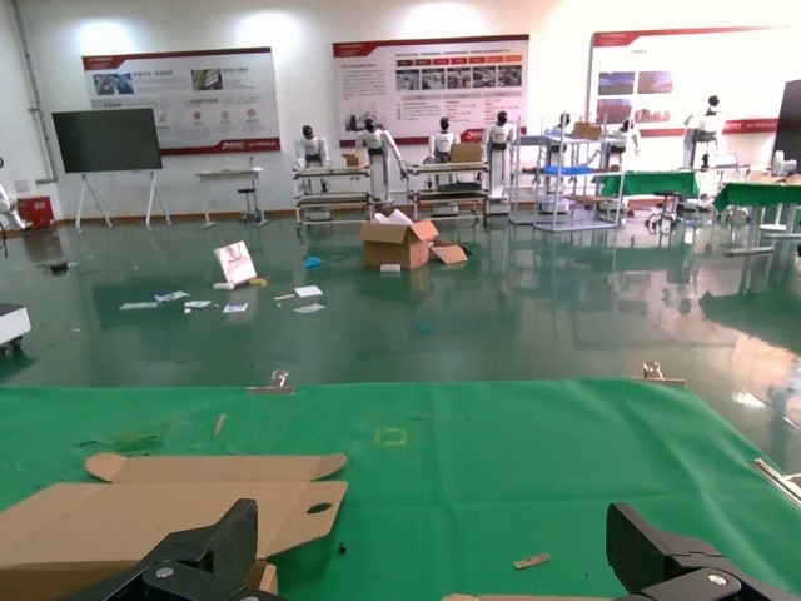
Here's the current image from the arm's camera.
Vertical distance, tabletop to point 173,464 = 0cm
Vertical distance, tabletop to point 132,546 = 4cm
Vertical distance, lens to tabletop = 34cm
